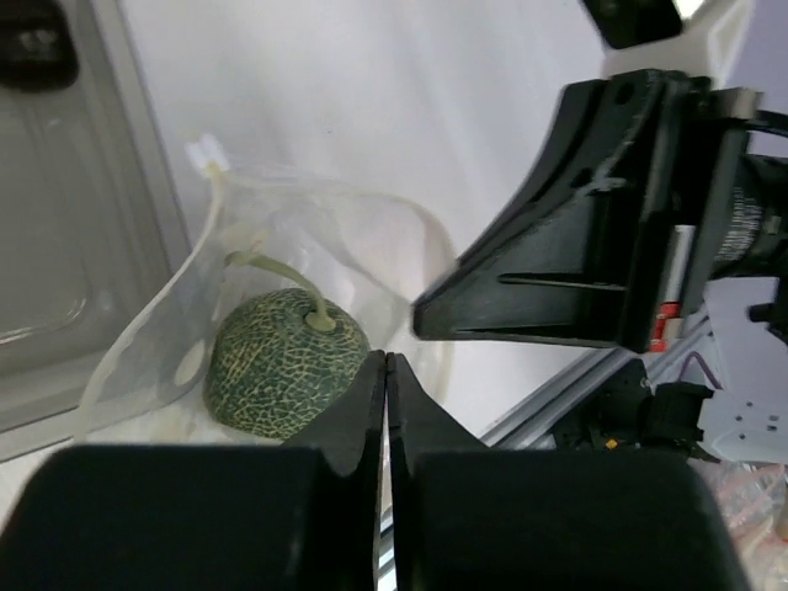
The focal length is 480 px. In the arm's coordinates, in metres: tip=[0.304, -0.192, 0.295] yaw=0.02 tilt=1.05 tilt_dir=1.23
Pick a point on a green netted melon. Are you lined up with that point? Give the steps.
Green netted melon: at (277, 369)
Spot straight below the gripper: (240, 348)
Gap right in the image: about 0.020 m
Gap up in the image: about -0.013 m
Image right, in the arm's axes = (cos(yaw), sin(yaw)) = (cos(0.02), sin(0.02)) = (1.000, 0.020)
Image up, in the arm's axes = (-sin(yaw), cos(yaw)) = (-0.020, 1.000)
Move = gap right * image right + gap up * image up = 0.020 * (1.000, 0.020) + (-0.013) * (-0.020, 1.000) = (0.020, -0.013) m
Target = tip + move = (0.304, -0.192) + (0.020, -0.013) = (0.324, -0.205) m
Length of the move = sqrt(0.020^2 + (-0.013)^2) = 0.024 m
Lined up (within 0.02 m)? 0.024 >= 0.02, so no
